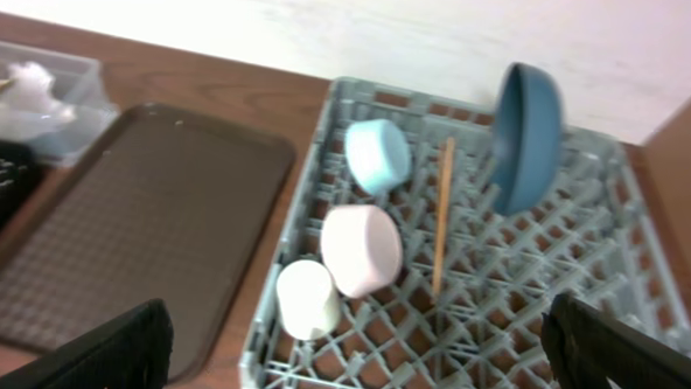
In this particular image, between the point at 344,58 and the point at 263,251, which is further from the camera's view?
the point at 344,58

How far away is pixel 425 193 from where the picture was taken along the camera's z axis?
0.614 m

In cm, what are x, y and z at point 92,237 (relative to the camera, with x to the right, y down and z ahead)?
(-34.4, 5.9, 51.8)

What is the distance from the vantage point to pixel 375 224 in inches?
17.86

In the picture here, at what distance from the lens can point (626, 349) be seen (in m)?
0.067

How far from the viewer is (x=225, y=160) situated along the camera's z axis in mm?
621

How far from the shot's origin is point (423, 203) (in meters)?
0.537

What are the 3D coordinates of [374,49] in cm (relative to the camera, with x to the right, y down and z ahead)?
(5.4, -27.1, 70.5)

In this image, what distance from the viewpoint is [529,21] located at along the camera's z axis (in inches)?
24.14

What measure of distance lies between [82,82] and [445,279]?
1.928 feet

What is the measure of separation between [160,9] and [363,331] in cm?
68.6

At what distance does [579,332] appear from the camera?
8.1cm

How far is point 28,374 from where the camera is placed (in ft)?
0.199

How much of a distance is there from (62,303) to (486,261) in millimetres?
561

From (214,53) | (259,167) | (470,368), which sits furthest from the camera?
(214,53)

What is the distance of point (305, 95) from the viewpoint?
73.8 centimetres

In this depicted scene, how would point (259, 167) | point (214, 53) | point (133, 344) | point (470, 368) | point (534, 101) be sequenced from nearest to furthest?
point (133, 344) → point (534, 101) → point (470, 368) → point (259, 167) → point (214, 53)

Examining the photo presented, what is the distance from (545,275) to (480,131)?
0.254 meters

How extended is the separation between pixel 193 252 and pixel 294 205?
0.169m

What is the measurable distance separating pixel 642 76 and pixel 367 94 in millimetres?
489

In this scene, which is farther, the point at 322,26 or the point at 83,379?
the point at 322,26

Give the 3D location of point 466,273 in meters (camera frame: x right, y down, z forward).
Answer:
(0.173, 0.114, 0.540)
